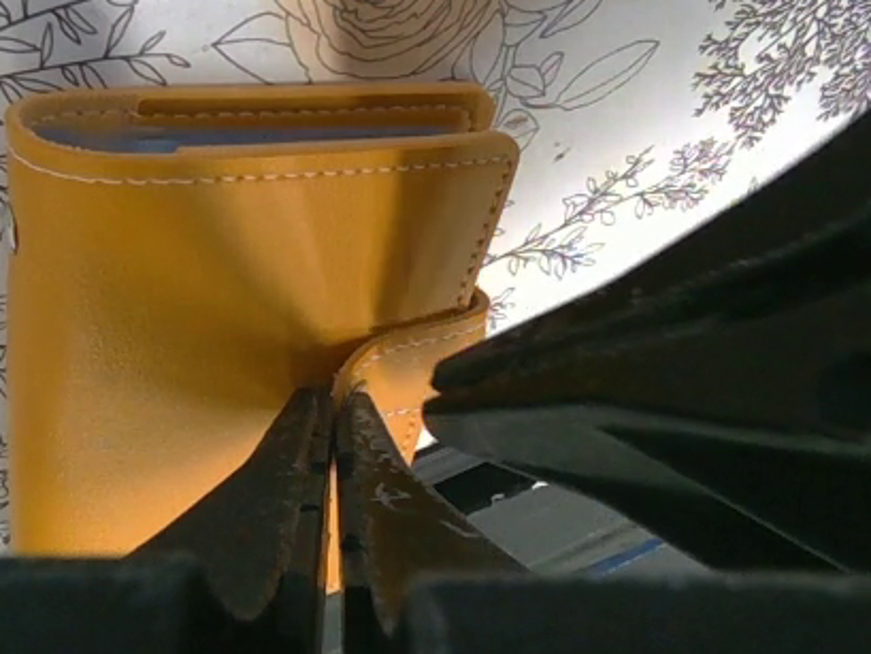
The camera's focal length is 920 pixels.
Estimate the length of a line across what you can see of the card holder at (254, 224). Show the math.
True span: about 7.8 cm
Edges: (10, 323), (485, 315)
Span in the image = sqrt((485 - 10)^2 + (323 - 315)^2) = 475 px
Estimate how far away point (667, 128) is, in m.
0.173
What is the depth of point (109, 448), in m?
0.138
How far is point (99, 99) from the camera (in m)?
0.119
